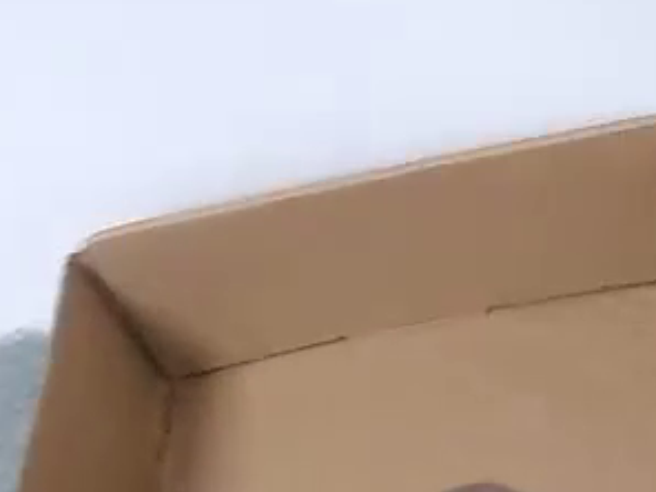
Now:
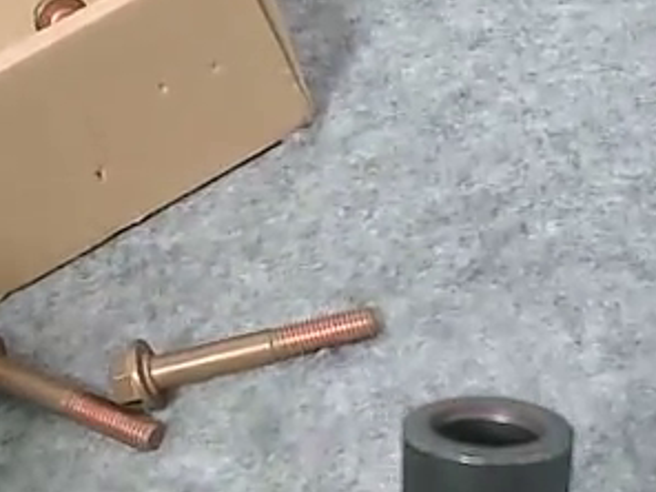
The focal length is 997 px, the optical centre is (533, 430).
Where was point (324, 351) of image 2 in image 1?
out of view
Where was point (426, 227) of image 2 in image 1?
out of view
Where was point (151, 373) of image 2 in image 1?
out of view
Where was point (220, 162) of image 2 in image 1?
out of view
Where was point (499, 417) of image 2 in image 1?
moved
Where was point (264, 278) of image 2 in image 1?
out of view
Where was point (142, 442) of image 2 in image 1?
out of view
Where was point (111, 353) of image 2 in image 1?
out of view
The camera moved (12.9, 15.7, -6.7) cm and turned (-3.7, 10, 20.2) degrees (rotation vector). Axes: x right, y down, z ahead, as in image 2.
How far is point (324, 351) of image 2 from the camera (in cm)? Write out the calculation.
Same point in image 1: out of view, so can't triangulate
Depth ~ 29.2 cm
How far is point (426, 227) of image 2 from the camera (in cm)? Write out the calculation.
Same point in image 1: out of view, so can't triangulate
Depth ~ 30.8 cm
